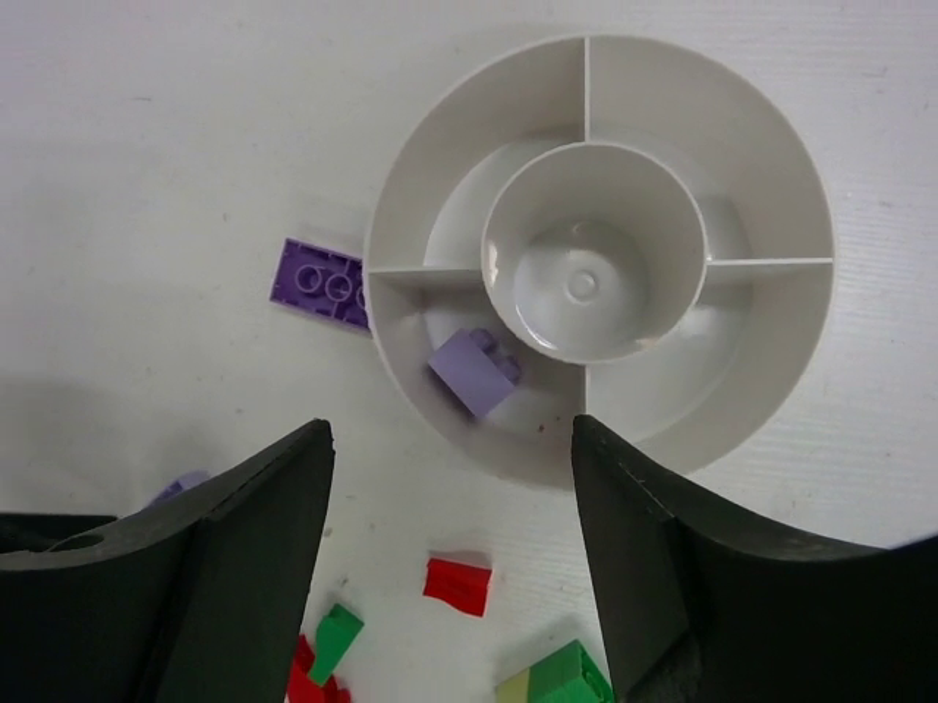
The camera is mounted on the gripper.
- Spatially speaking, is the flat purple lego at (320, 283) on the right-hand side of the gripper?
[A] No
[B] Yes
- [A]
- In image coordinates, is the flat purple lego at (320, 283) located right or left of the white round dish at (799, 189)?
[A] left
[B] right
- [A]
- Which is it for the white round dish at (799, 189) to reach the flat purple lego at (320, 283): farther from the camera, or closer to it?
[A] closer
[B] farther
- [B]
